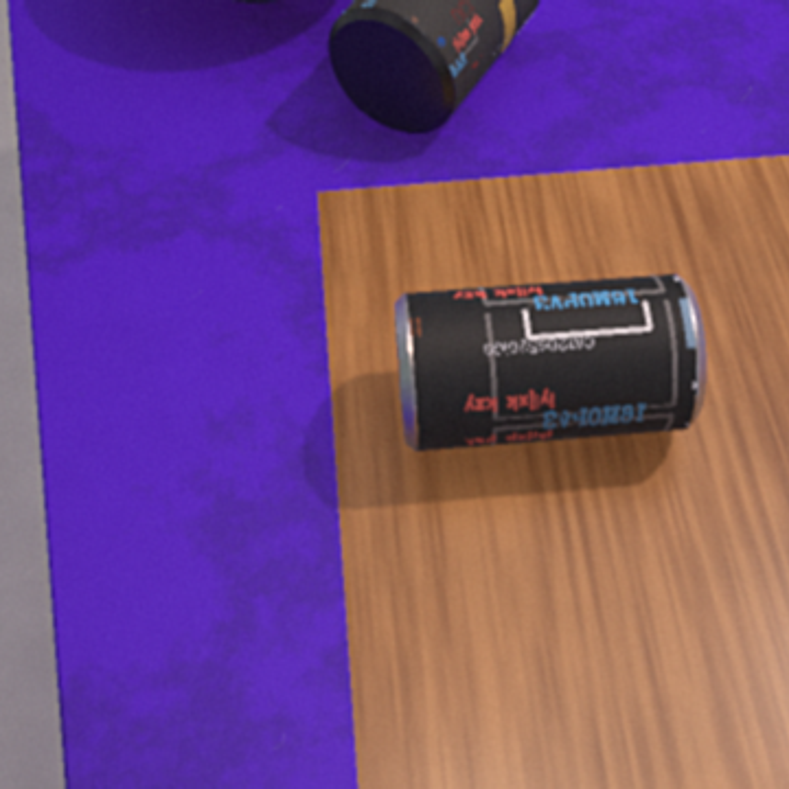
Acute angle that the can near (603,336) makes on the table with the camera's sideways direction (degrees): 4
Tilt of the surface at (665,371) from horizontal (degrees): 50
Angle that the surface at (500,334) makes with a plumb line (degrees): 74
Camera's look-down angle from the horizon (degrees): 53
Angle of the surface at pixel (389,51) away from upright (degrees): 0
